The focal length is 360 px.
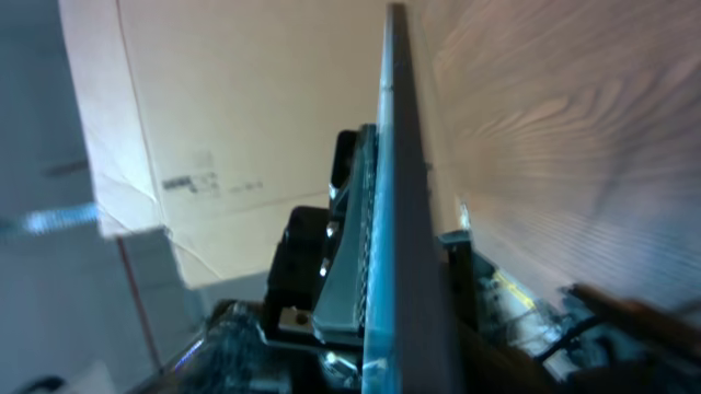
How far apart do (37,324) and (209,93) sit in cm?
288.0

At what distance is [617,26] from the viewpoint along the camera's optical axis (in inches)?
9.96

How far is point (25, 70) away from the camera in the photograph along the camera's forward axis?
243.2 cm

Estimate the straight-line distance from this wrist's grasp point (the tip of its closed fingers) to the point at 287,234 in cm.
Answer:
9.5

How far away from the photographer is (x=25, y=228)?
246.4cm

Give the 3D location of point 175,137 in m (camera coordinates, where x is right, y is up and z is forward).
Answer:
(-0.366, 0.124, 0.754)

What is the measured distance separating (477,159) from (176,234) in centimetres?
62.7

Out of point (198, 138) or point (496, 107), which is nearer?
point (496, 107)

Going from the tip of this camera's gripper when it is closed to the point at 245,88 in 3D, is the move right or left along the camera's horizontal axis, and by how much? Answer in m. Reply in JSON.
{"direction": "left", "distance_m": 0.215}

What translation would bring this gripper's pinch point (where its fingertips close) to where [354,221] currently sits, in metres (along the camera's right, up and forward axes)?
(0.003, 0.026, 0.030)

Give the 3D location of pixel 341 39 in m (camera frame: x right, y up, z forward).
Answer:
(-0.013, 0.334, 0.761)

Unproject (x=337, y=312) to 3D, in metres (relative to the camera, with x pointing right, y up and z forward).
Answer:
(-0.004, -0.044, 0.133)

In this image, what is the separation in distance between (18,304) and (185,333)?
3.898 ft

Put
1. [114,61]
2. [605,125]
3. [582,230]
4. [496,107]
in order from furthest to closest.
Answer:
[114,61]
[496,107]
[582,230]
[605,125]

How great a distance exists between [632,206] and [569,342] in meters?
0.169

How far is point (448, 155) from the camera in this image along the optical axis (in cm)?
78.9

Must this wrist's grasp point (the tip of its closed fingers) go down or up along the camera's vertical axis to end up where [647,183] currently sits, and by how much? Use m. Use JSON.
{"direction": "up", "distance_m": 0.044}

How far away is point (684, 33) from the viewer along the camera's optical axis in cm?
20.8

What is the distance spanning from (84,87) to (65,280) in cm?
246.6

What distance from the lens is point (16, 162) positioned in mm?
2435

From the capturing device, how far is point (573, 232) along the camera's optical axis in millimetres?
374

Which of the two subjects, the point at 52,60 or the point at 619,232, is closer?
the point at 619,232

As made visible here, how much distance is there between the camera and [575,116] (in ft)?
1.067

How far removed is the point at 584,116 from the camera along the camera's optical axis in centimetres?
31.3

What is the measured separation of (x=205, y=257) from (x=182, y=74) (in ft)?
1.289

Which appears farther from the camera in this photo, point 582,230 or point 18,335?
point 18,335

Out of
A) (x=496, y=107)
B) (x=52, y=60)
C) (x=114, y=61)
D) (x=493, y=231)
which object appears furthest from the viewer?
(x=52, y=60)
